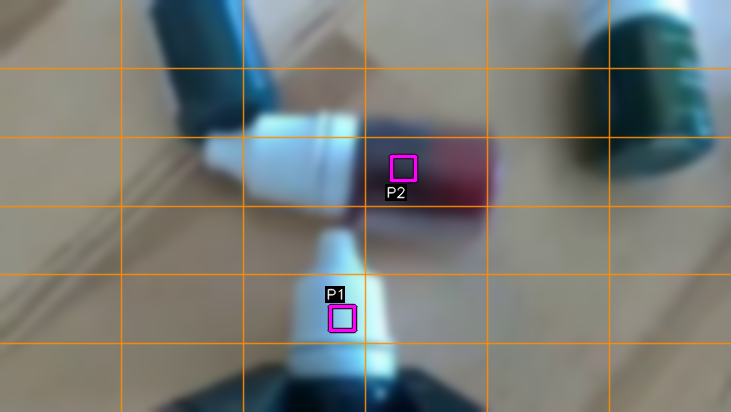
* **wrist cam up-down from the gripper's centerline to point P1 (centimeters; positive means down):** -2
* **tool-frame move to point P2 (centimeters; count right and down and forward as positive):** (+1, -4, +1)
